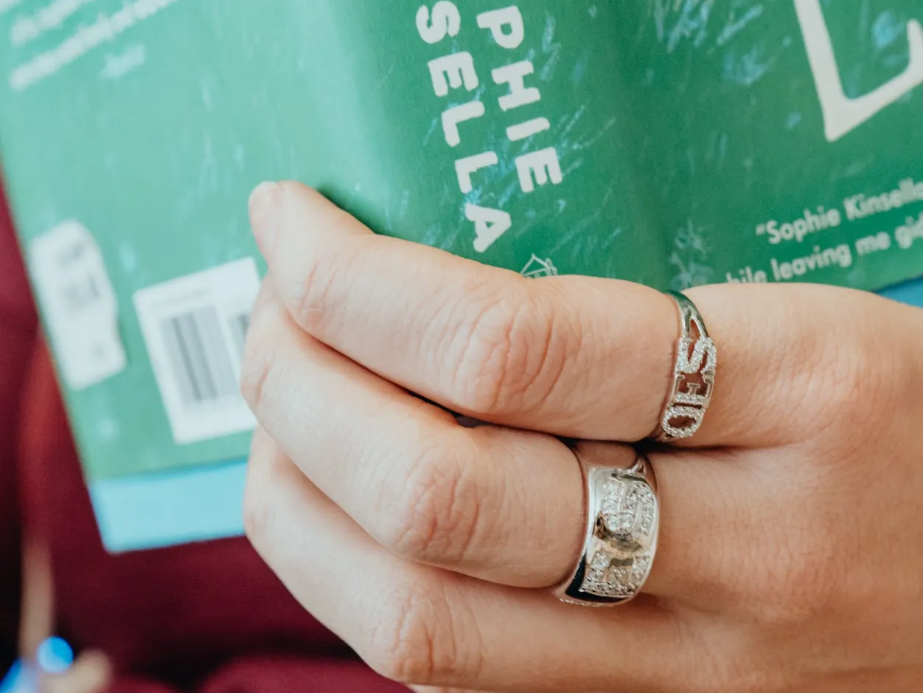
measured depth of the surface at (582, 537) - 0.195m
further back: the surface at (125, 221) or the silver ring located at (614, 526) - the surface at (125, 221)
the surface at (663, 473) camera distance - 0.202m
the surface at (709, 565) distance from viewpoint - 0.206m
